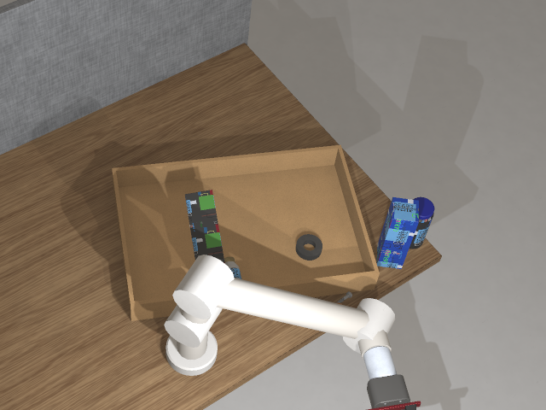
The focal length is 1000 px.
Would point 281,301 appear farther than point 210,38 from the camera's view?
No

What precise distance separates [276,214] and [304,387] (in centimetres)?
66.3

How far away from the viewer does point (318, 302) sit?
7.227 ft

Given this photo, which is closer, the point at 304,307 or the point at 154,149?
the point at 304,307

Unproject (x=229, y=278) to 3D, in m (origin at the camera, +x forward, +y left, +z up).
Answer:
(2.067, 0.089, -0.151)

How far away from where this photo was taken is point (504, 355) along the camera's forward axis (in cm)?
310.9

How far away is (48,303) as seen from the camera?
7.792ft

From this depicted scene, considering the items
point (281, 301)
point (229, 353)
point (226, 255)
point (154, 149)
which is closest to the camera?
point (281, 301)

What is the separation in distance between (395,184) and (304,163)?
2.841ft

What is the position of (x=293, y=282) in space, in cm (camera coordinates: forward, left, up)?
(238.3, -4.8, -18.4)

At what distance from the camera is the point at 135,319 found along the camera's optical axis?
93.18 inches

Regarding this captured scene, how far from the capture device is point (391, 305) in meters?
3.177

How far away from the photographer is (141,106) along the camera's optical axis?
2.752 m

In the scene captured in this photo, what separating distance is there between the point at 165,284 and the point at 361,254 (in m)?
0.497

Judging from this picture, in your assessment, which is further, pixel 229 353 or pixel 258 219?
pixel 258 219

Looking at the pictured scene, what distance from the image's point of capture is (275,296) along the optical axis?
2132 mm

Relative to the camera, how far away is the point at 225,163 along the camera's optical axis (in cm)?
259.1

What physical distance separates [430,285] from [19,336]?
142.8cm

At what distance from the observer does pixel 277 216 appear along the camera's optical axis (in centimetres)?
257.7

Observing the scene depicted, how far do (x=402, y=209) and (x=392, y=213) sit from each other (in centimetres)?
2.7

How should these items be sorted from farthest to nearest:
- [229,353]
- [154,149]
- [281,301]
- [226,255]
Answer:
[154,149] → [226,255] → [229,353] → [281,301]

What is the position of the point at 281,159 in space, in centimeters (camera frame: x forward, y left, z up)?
(262.4, -2.1, 12.0)

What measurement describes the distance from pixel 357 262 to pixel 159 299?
1.697ft
